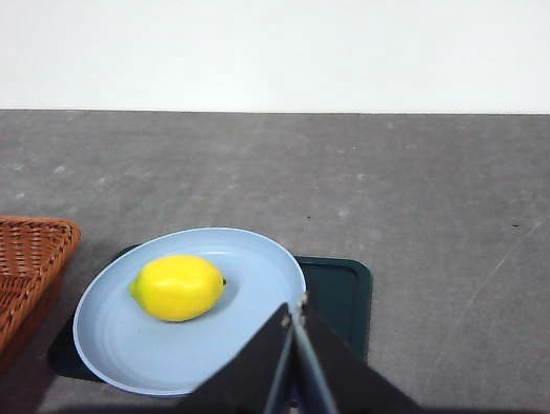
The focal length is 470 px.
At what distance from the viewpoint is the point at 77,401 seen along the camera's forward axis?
14.78 inches

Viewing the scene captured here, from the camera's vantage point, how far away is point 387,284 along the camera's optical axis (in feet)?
1.490

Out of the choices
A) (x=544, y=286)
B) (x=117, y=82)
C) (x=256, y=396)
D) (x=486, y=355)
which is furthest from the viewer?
(x=117, y=82)

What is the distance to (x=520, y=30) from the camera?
669 millimetres

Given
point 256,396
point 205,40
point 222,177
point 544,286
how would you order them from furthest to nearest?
1. point 205,40
2. point 222,177
3. point 544,286
4. point 256,396

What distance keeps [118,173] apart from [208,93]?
225mm

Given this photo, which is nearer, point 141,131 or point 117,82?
point 141,131

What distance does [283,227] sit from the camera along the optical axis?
0.543 meters

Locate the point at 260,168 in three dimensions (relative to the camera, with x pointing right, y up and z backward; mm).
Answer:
(-20, 54, -655)

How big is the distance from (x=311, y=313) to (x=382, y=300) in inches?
13.25

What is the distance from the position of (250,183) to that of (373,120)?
0.825ft

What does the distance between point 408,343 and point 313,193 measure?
250 millimetres

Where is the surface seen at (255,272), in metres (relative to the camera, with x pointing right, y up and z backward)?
(-0.020, -0.064, -0.462)

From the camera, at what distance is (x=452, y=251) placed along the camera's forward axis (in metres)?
0.485

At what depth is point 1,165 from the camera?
2.336 feet

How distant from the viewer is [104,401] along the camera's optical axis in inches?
14.70

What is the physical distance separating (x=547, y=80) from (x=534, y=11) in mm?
105

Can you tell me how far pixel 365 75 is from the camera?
2.444ft

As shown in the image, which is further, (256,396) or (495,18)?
(495,18)

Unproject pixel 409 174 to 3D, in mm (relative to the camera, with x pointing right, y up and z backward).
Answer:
(175, 43, -614)

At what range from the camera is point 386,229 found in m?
0.524

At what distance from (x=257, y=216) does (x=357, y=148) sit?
0.679ft

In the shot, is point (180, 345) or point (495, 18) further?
point (495, 18)
